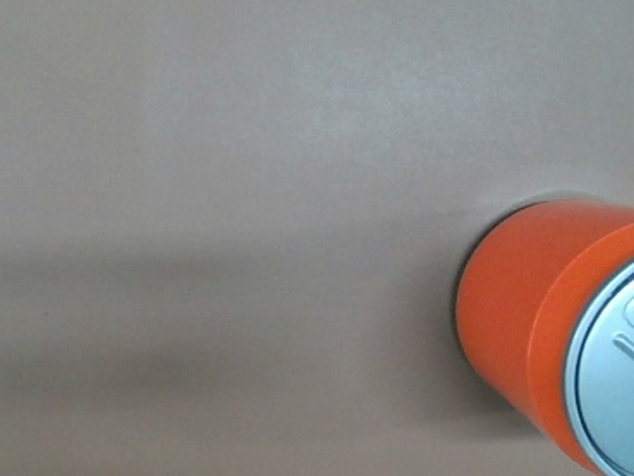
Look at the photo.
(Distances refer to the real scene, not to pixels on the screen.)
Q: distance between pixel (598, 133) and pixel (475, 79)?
4.5 in

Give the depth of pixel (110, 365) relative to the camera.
23.0 in

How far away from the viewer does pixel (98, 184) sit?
22.2 in

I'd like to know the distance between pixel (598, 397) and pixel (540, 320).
2.3 in

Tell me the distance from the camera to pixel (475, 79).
22.8 in

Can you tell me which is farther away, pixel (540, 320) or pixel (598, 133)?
Pixel (598, 133)

